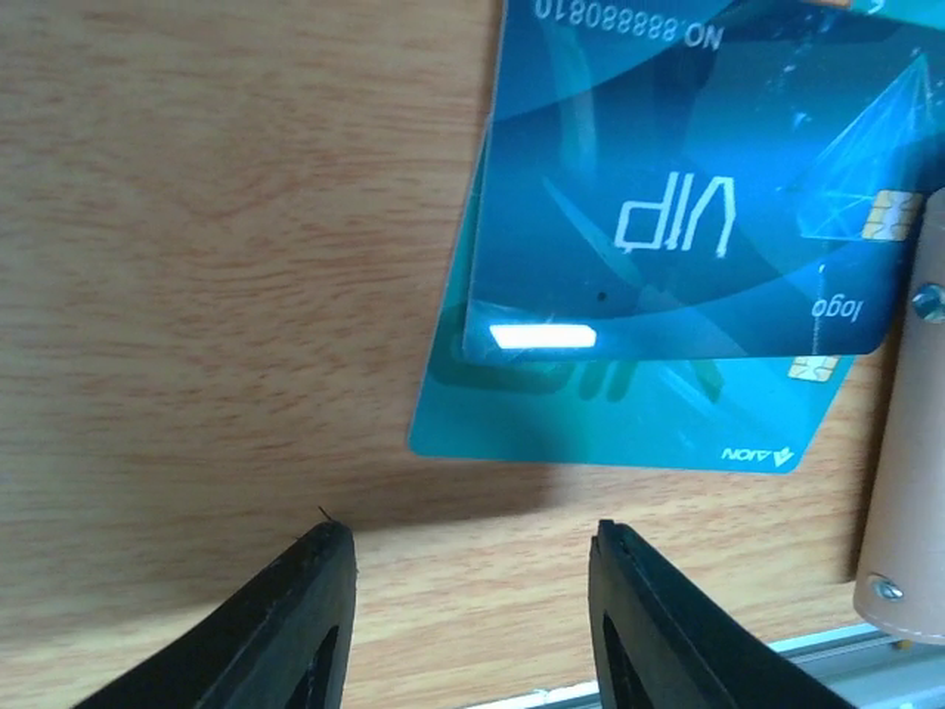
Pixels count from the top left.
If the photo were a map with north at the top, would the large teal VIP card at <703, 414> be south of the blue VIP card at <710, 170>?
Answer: yes
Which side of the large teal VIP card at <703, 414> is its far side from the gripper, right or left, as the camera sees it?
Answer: right
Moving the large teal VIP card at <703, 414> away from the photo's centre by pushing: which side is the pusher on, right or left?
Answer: left
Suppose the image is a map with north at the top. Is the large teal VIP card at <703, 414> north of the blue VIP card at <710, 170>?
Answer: no
